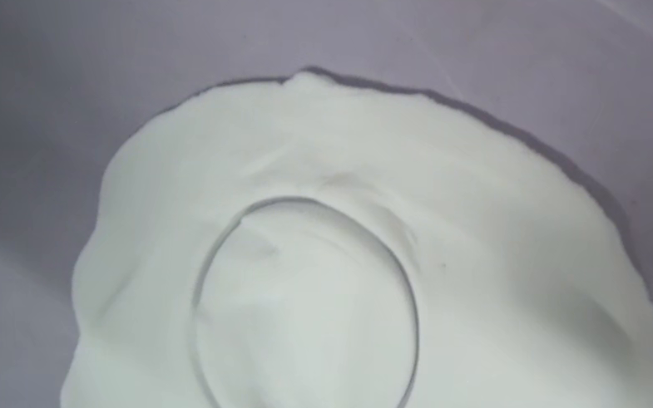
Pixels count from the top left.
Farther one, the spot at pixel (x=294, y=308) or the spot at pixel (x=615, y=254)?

The spot at pixel (x=294, y=308)

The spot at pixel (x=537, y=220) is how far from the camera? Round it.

Approx. 13 centimeters

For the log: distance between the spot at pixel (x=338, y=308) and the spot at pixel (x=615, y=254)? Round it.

Approx. 7 centimeters

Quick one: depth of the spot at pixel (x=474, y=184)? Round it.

Approx. 13 centimeters

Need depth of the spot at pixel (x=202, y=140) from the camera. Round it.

Approx. 17 centimeters

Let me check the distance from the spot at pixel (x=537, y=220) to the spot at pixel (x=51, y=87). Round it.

Approx. 15 centimeters

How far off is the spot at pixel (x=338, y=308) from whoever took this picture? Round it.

Approx. 16 centimeters

